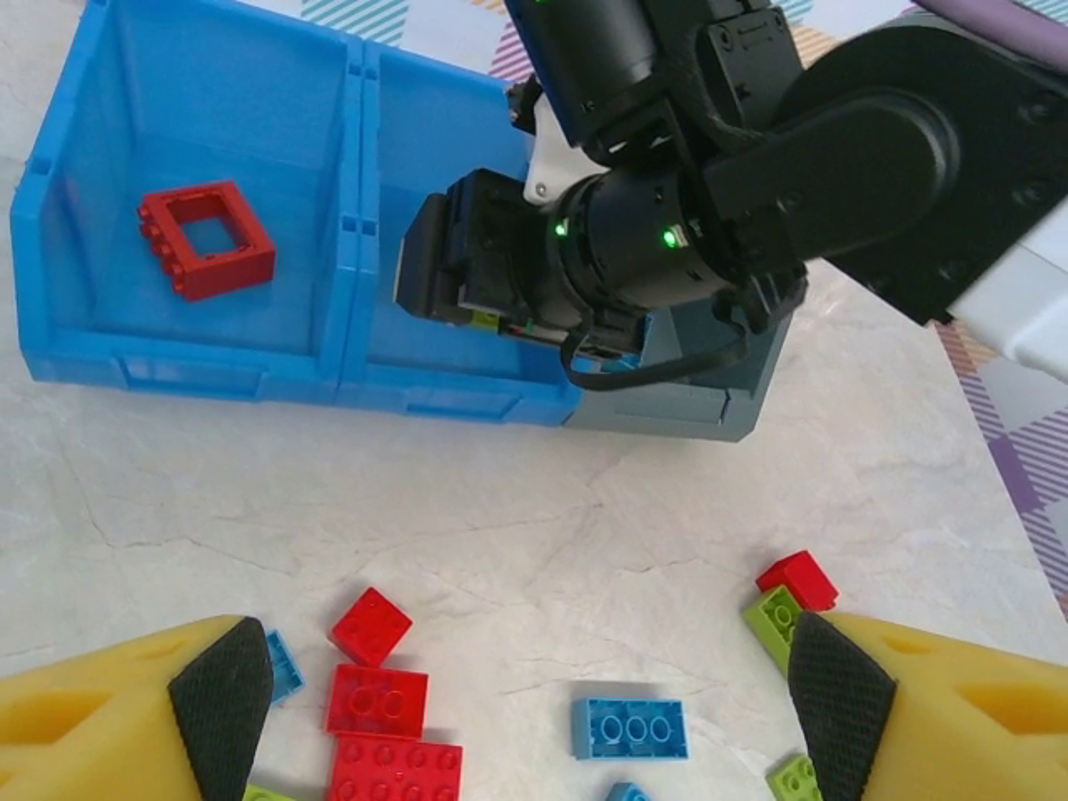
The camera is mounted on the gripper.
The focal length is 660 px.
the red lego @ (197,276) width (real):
6.8 cm
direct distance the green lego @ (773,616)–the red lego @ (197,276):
43.8 cm
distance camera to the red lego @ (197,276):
40.1 cm
